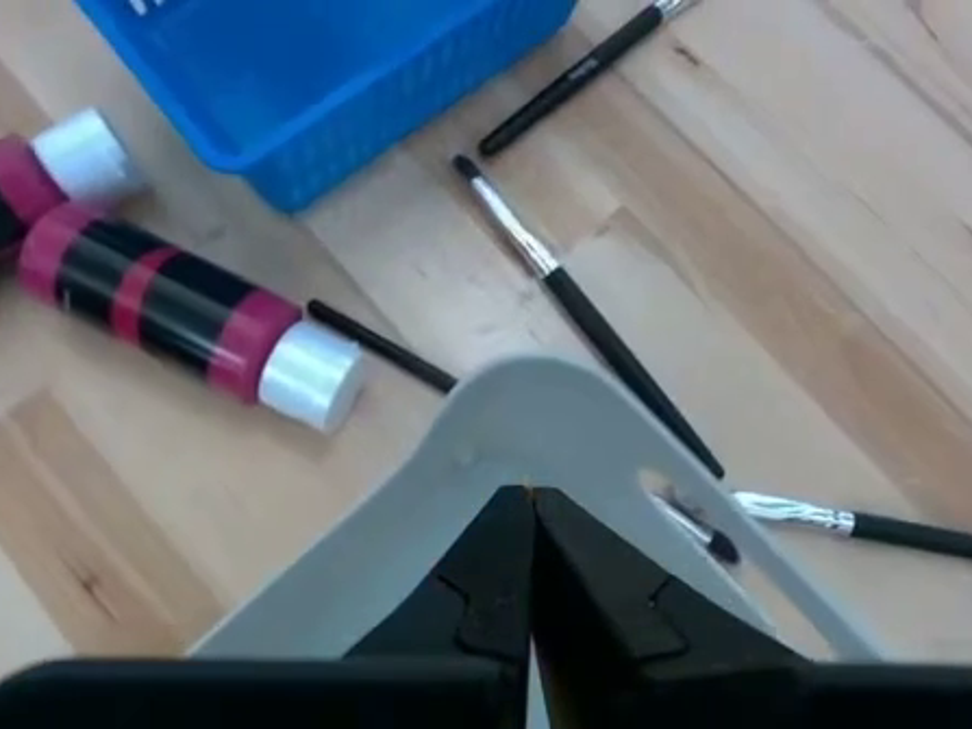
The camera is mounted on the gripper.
How far should the jaws open to grab the red paint bottle located at (103, 270) in centimetres?
2.9 cm
How broad is the white cap located at (312, 379) in centimetres?
2.6 cm
What's the real length of the red paint bottle located at (103, 270), longest dimension in centimetres?
10.2 cm
How far from the camera would you say the blue square rack is in centimetres?
24.6 cm
So how far is the white cap located at (312, 379) from the red paint bottle located at (103, 270) in centimetres?
6.6 cm
